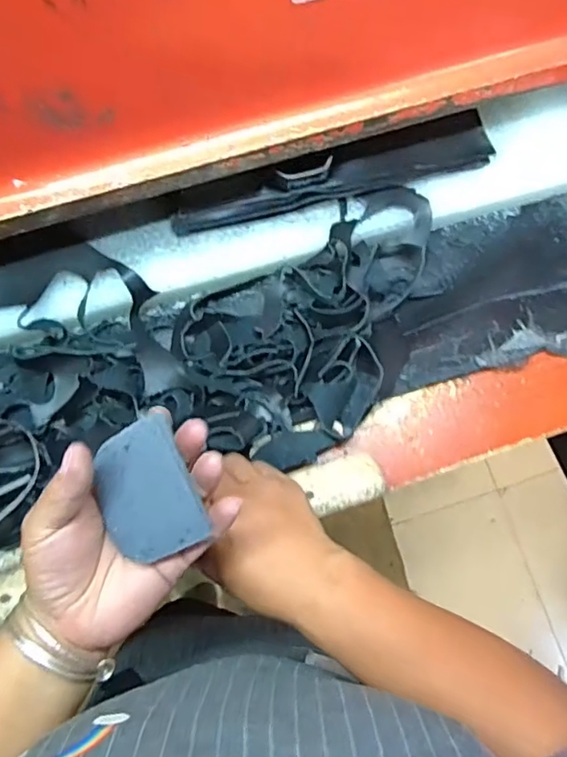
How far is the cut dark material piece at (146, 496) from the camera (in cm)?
31.3
